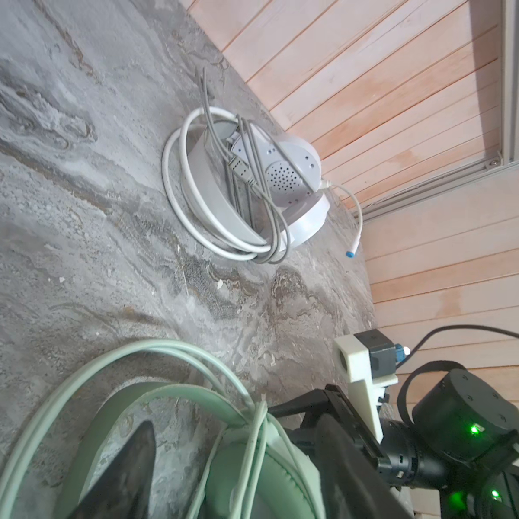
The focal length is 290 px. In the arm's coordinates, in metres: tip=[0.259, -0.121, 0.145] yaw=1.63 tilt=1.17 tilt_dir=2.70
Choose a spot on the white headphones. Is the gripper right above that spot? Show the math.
White headphones: pixel (278, 180)
Going straight down, the gripper lands at: (60, 434)
Offset right in the picture ≈ 0.193 m
Offset up in the picture ≈ 0.289 m
Picture right, in the arm's axes = (cos(yaw), sin(yaw)) = (cos(1.63), sin(1.63)) = (-0.059, 0.998)
Picture up, in the arm's axes = (-sin(yaw), cos(yaw)) = (-0.998, -0.059)
Move = offset right · picture right + offset up · picture up = 0.193 · (-0.059, 0.998) + 0.289 · (-0.998, -0.059) = (-0.300, 0.176) m
New position = tip + move = (0.259, -0.121) + (-0.300, 0.176) = (-0.041, 0.055) m
Distance to move = √((-0.300)² + 0.176²) = 0.348 m
Lined up (within 0.02 m)? 0.348 ≥ 0.02, so no
